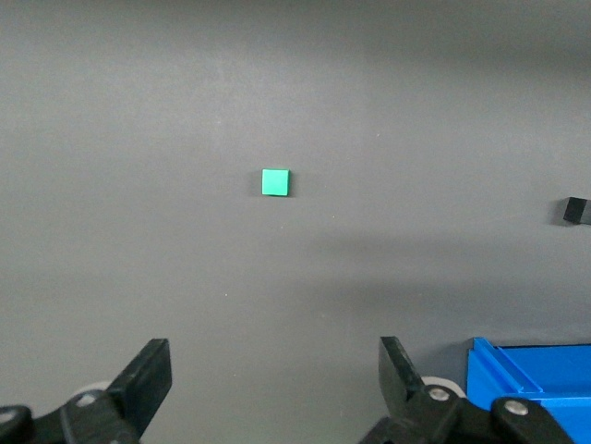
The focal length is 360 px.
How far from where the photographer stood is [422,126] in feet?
1.692

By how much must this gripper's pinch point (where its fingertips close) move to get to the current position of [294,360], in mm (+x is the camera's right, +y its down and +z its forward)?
(3, 161, 429)

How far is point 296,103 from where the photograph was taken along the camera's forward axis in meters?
0.514

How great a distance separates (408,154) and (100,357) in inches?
23.70

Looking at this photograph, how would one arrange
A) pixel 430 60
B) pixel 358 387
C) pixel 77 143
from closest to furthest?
pixel 430 60
pixel 77 143
pixel 358 387

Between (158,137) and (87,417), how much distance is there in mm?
492

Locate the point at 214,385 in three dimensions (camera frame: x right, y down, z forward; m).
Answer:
(-0.143, 0.271, 0.607)

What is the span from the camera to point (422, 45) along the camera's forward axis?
49.5 centimetres

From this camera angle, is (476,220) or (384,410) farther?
(384,410)

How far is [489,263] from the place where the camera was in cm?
55.2

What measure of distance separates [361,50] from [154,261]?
1.450ft

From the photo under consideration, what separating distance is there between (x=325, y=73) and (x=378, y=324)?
0.391 meters

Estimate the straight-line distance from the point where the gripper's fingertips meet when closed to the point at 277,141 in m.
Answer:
0.406

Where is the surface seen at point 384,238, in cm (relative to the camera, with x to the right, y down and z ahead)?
(13.2, 1.9, 54.9)

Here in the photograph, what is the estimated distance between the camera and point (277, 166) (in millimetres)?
533

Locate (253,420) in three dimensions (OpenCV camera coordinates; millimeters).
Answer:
(-78, 338, 619)

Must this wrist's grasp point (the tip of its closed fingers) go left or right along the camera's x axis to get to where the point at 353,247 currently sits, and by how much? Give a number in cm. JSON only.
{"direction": "right", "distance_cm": 9.5}

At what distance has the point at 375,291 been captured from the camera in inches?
22.29

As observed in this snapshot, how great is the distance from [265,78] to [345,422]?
0.573 metres

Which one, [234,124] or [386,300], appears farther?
[386,300]

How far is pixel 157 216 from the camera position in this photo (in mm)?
552

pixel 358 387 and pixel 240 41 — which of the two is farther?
pixel 358 387

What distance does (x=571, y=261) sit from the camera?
549 millimetres

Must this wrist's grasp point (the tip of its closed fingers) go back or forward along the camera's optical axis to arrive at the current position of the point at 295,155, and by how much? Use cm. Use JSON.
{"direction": "forward", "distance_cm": 36.4}

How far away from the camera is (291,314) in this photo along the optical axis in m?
0.578

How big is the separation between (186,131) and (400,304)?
42.2 cm

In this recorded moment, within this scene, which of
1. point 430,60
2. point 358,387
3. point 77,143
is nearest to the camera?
point 430,60
